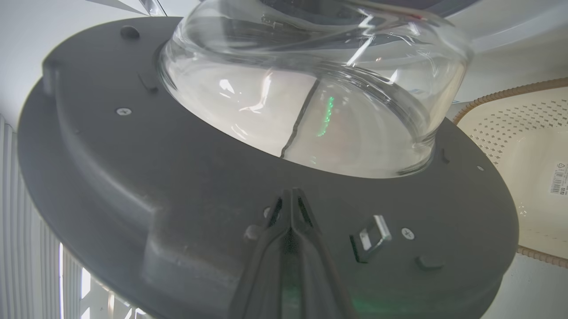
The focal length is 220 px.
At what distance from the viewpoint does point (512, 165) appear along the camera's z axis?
383mm

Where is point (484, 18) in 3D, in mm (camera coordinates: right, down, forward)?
(243, -172, 248)

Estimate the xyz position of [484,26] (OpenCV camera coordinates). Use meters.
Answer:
(0.254, -0.171, 0.261)

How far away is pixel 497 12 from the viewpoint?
232mm

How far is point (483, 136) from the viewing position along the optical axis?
1.261 feet

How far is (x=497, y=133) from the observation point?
38.0 centimetres

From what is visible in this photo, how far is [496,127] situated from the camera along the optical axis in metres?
0.376

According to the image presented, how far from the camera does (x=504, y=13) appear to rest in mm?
230

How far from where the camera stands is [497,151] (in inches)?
15.28

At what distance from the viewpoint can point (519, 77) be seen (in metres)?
0.318

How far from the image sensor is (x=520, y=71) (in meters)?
0.304
